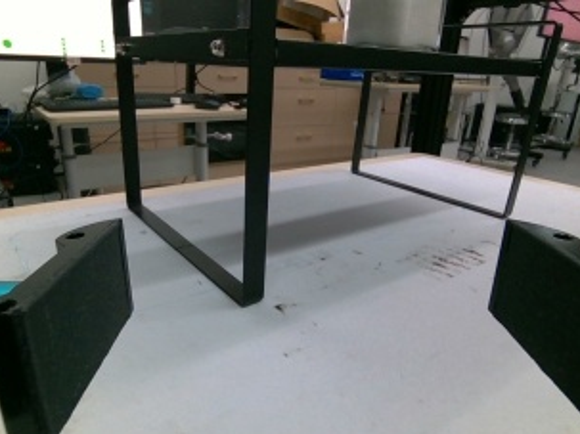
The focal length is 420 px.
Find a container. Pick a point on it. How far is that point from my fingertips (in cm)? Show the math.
Where the fingertips would meet: pixel (309, 257), depth ~ 11.4 cm
Container: pixel (387, 23), depth ~ 28.6 cm
Forward = object depth - fingertip depth = 28.6 - 11.4 = 17.2 cm
Right of the fingertips ~ 6.9 cm
Down from the fingertips ~ -15.0 cm
Total distance = sqrt(forward**2 + right**2 + down**2) = sqrt(17.2**2 + 6.9**2 + (-15.0)**2) = 23.8 cm
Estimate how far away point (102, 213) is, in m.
0.389
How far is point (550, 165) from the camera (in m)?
3.965
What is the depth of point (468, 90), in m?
2.453
